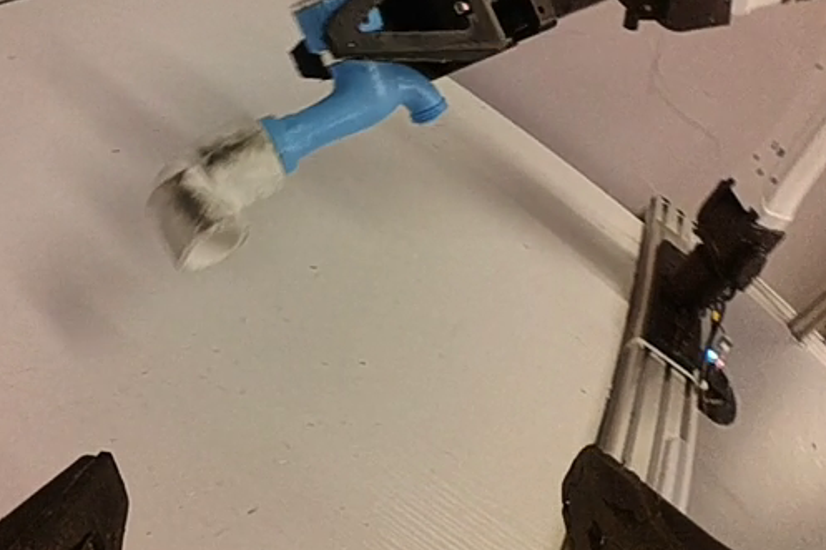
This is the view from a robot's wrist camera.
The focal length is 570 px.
Would you say the blue faucet at [371, 88] is less than 0.14 meters from the gripper's fingertips?
No.

